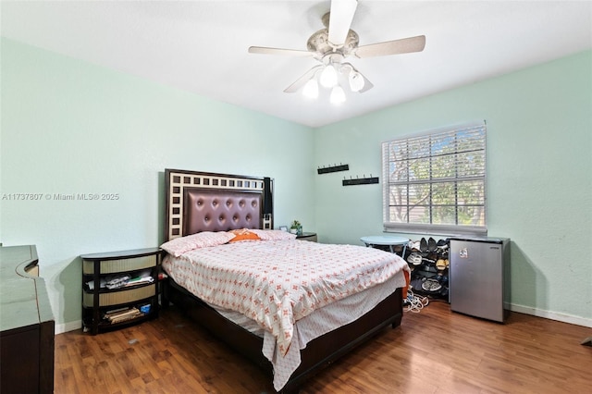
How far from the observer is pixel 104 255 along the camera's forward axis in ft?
8.41

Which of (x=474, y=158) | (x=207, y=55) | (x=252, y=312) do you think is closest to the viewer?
(x=252, y=312)

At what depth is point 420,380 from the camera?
180cm

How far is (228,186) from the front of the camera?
3.75m

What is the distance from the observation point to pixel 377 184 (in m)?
4.16

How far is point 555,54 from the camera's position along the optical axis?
2.63 m

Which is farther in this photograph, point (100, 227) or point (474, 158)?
point (474, 158)

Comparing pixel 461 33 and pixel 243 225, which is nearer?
pixel 461 33

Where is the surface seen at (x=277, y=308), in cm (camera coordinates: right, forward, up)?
(-11, 156, -66)

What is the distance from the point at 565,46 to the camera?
2502mm

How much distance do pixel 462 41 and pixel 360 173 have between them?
2.31 metres

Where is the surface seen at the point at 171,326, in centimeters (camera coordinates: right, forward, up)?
(-126, 265, -131)

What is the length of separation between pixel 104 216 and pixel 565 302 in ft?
16.0

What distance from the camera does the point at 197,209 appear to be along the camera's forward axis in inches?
131

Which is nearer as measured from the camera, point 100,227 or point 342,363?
point 342,363

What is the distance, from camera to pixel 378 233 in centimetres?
414

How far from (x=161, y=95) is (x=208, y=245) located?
6.34 feet

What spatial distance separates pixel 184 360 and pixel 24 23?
303 cm

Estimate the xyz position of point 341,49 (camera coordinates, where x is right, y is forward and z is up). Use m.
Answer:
(0.38, 2.15, 1.21)

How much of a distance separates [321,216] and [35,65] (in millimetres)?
4218

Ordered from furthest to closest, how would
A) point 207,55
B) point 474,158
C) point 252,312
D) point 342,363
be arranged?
1. point 474,158
2. point 207,55
3. point 342,363
4. point 252,312

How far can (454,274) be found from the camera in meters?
2.99

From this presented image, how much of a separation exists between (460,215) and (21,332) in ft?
12.9
